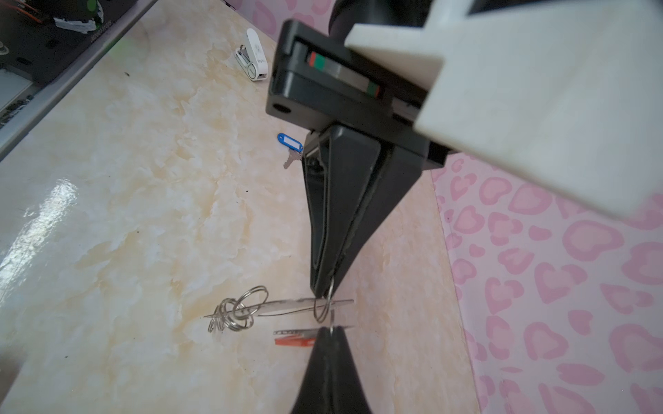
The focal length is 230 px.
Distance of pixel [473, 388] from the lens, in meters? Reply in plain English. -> The camera is separated from pixel [473, 388] by 0.445 m.
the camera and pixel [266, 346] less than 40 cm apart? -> yep
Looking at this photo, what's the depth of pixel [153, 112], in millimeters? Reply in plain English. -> Measured from the camera, pixel [153, 112] is 292 mm away.
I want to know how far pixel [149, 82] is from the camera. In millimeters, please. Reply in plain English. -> Pixel [149, 82] lies at roughly 303 mm from the camera.
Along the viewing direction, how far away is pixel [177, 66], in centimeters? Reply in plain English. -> The estimated depth of pixel [177, 66] from the camera is 33.7 cm.
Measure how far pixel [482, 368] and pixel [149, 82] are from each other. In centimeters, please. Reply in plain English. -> Pixel [149, 82] lies at a distance from pixel [482, 368] of about 74.5 cm.
